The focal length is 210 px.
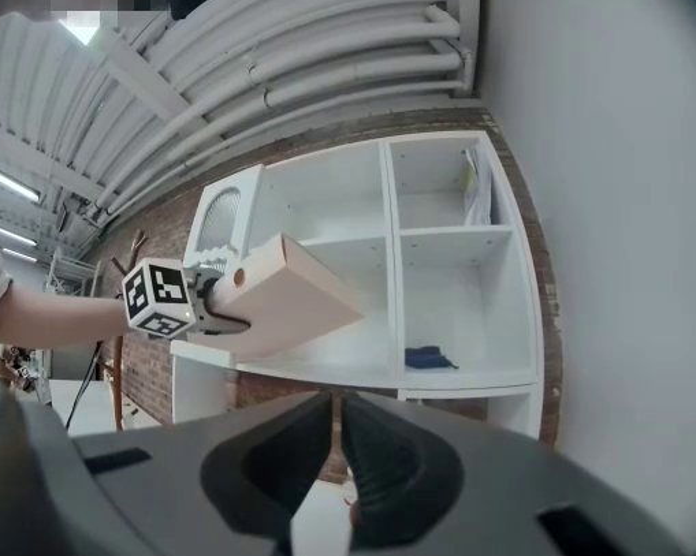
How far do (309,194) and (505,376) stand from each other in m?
0.81

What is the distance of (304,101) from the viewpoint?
95.9 centimetres

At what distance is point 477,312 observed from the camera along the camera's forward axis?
57.3 centimetres

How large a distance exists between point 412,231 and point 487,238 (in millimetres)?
182

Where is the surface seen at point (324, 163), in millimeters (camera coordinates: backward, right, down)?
(-618, -70, -371)

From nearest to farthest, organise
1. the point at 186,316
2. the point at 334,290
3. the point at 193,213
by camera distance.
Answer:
the point at 186,316 < the point at 334,290 < the point at 193,213

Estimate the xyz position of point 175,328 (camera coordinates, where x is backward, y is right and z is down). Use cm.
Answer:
(-21.4, -22.5, 6.4)

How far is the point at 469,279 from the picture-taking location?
23.79 inches

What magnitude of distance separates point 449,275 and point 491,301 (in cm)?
15.3

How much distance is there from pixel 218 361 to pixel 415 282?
61.6 cm

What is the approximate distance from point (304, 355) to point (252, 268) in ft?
1.53

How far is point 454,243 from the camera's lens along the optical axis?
1.543 feet

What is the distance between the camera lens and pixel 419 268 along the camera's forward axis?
64.0 cm

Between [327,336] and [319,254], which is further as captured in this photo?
[327,336]

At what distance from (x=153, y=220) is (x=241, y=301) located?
6.670ft

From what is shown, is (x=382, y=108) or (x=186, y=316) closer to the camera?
(x=186, y=316)

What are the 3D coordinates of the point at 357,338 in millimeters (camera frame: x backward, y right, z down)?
(-624, 31, 187)

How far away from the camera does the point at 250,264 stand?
269mm

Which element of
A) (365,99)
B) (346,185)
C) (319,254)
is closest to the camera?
(319,254)

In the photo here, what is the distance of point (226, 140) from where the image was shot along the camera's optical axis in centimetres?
110.3

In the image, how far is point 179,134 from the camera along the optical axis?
103.2 cm

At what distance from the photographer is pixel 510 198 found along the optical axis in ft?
1.33

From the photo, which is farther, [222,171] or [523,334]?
[222,171]
